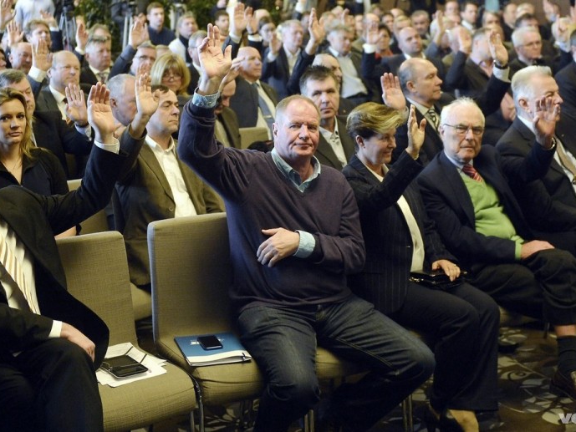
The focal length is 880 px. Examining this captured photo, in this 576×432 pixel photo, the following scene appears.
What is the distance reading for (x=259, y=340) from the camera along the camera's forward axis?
2850mm

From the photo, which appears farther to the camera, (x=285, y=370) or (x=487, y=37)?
(x=487, y=37)

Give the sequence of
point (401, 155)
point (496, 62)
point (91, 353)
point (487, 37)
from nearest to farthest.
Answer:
point (91, 353) → point (401, 155) → point (496, 62) → point (487, 37)

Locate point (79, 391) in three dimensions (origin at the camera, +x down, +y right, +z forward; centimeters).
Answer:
(48, -57, 241)

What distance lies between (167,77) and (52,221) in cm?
214

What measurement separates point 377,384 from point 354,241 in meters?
0.50

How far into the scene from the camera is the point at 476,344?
3.24 m

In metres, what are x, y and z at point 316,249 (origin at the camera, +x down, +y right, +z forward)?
(0.11, 0.10, 2.95)

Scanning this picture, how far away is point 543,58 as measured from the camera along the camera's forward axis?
8.47 meters

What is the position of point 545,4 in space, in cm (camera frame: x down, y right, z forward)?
(-247, 301, 1035)

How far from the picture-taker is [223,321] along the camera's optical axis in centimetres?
312

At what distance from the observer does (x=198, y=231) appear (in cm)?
307

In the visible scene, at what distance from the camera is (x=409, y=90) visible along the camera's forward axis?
496cm

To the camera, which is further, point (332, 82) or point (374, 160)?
point (332, 82)

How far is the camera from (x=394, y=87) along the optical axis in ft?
13.1

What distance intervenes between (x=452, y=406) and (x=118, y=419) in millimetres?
1287

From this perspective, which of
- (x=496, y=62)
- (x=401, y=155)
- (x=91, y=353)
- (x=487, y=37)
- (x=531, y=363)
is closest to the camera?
(x=91, y=353)

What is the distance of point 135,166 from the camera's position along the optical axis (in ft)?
11.8

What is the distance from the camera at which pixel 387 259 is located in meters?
3.29

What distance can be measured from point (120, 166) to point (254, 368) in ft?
2.59

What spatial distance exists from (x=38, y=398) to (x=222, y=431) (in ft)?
3.09

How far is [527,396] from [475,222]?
740mm

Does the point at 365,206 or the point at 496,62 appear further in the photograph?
the point at 496,62
